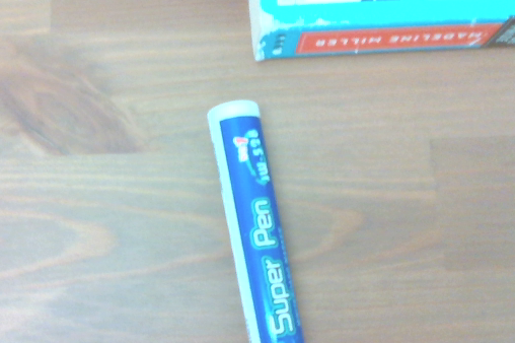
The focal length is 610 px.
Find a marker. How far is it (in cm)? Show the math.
Position in the image: (264, 275)
Opposite edges: (236, 276), (288, 265)
Size in the image = √((288 - 236)² + (276 - 265)²) = 53 px
True size ≈ 1.7 cm
Distance from the camera = focal length × true size / size in the image = 610 × 1.7 / 53 = 19.6 cm
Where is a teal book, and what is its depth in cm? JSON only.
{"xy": [373, 0], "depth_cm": 19.3}
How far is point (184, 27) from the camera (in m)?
0.220
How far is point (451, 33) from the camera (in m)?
0.203
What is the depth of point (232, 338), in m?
0.197
